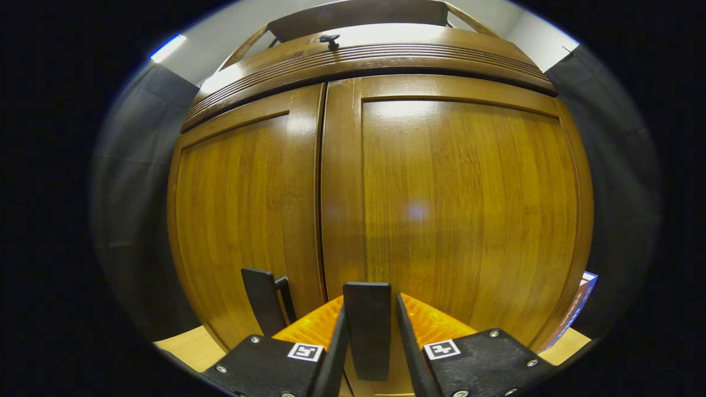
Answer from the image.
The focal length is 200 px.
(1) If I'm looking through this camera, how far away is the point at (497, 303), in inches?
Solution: 4.3 inches
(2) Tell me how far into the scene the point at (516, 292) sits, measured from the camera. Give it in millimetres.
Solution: 105 millimetres
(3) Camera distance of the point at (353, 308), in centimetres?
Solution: 11.3 centimetres
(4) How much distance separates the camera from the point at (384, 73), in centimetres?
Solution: 15.2 centimetres
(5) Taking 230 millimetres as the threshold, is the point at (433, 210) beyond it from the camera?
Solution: no
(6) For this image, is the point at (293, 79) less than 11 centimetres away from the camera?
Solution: no
